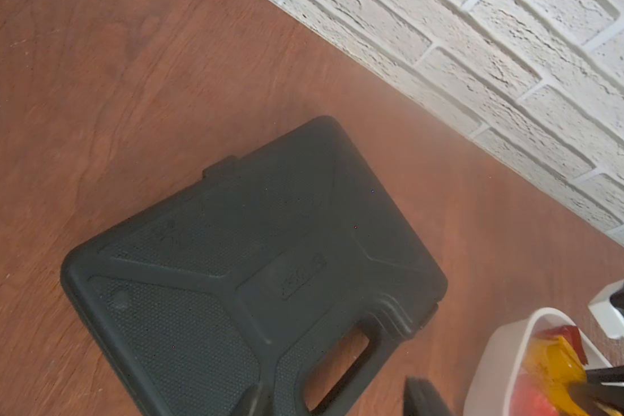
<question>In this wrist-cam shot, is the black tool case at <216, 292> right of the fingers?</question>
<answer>No.</answer>
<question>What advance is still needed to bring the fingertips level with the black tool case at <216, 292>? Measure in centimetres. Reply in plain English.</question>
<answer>Only counting the approach direction, the black tool case at <216, 292> is forward of the fingertip plane by 12.5 centimetres.</answer>
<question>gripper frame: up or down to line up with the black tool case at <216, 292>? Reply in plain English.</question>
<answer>In the gripper frame, pointing straight at the black tool case at <216, 292> requires the gripper to move down.</answer>
